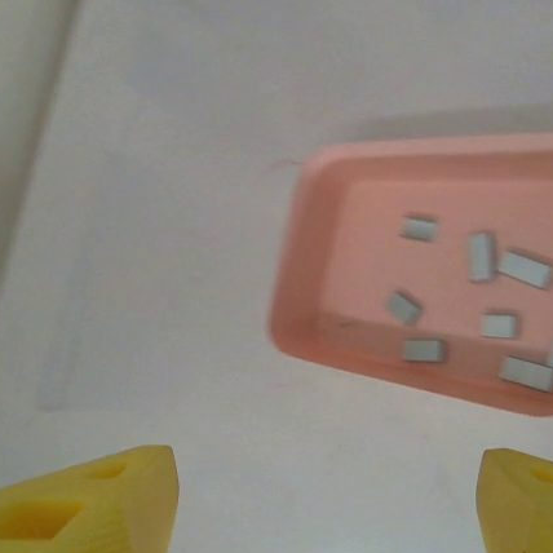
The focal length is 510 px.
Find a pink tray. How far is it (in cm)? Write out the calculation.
Pixel: (452, 150)
Edge pixels: (421, 389), (475, 138)
Span in the image = sqrt((475 - 421)^2 + (389 - 138)^2) = 257 px
Actual span: about 13.9 cm
Distance from the camera = focal length * actual span / span in the image = 510 * 13.9 / 257 = 27.6 cm
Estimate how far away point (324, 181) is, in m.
0.33
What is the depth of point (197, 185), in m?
0.44
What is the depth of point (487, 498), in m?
0.09
